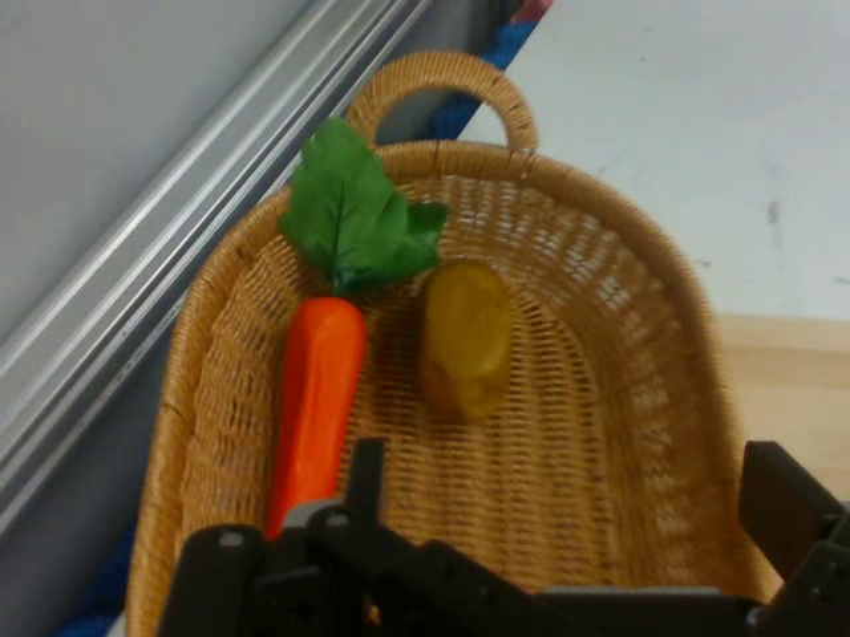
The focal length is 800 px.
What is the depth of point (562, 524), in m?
0.410
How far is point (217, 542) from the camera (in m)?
0.122
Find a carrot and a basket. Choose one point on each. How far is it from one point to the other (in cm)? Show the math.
Carrot: at (315, 406), depth ≈ 40.7 cm
Basket: at (624, 425), depth ≈ 42.9 cm
Offset across the image ≈ 16.2 cm
Depth offset = 42.9 − 40.7 = 2.2 cm
Distance = √(offset across the image² + depth offset²) = √(16.2² + 2.2²) = 16.3 cm
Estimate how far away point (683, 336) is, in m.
0.403
